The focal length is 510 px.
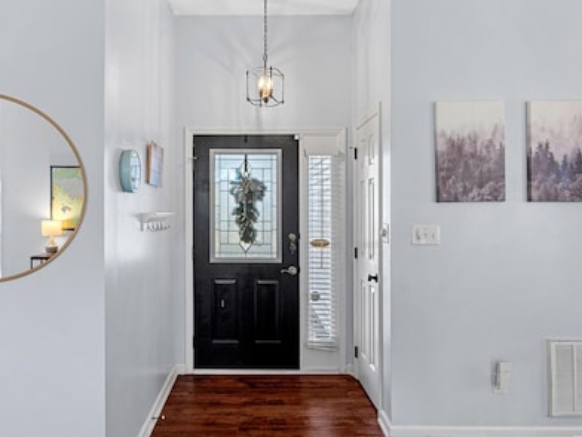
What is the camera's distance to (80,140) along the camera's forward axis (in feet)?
6.42

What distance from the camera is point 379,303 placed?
3.30 metres

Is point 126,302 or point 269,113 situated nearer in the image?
point 126,302

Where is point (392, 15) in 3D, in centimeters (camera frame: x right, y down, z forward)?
(57, -116, 295)

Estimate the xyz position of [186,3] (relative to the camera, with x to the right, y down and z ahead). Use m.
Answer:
(-0.79, -1.61, 3.76)

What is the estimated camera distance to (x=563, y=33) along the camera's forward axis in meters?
3.01

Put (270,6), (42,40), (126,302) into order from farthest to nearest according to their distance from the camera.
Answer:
(270,6)
(126,302)
(42,40)

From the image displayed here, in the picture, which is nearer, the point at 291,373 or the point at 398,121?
the point at 398,121

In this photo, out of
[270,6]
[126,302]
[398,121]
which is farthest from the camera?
[270,6]

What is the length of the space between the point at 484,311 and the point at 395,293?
511mm

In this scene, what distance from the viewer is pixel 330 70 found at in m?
4.08

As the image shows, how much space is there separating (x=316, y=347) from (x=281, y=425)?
3.47 feet

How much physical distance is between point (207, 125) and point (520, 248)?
93.6 inches

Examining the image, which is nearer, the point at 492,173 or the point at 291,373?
the point at 492,173

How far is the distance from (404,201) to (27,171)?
6.48 feet

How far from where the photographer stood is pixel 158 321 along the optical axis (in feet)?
10.9

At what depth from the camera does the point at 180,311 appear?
13.2 ft

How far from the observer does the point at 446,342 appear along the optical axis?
300 cm

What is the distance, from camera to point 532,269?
9.94 feet

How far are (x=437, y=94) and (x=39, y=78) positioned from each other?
2.10 meters

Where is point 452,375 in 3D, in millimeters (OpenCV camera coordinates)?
(903, 884, 3005)

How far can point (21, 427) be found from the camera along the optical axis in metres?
1.92

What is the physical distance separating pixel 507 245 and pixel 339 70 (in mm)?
1903
